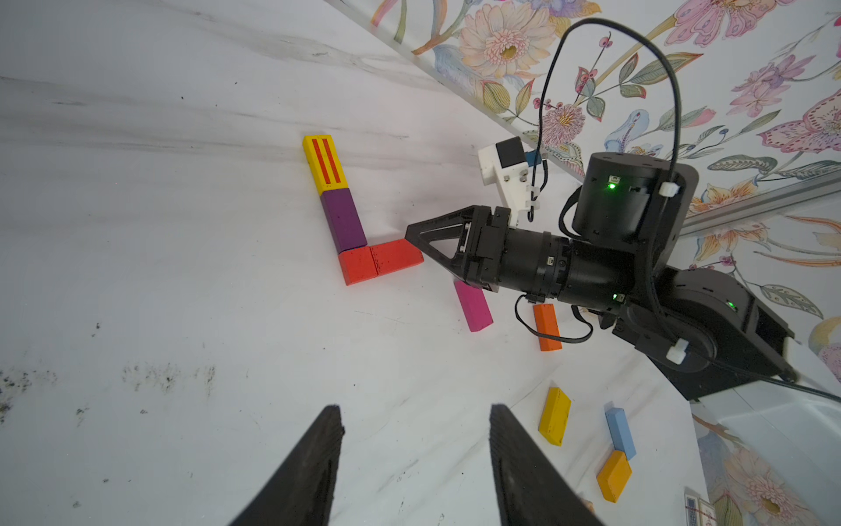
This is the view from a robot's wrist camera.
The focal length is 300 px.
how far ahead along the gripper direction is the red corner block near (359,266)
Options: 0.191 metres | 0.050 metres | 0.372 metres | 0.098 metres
0.191 metres
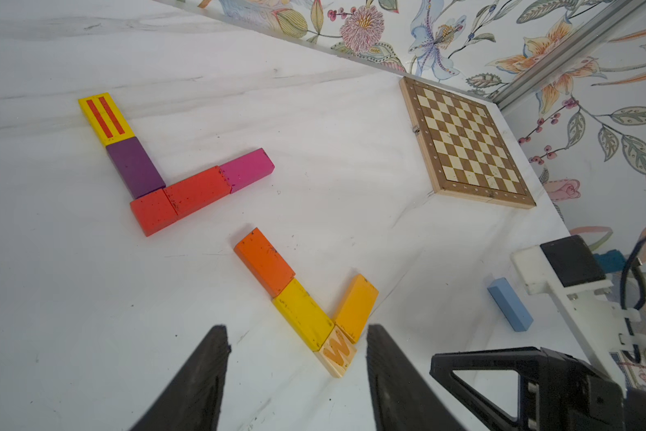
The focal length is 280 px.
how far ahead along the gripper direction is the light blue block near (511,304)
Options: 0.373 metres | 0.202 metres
0.202 metres
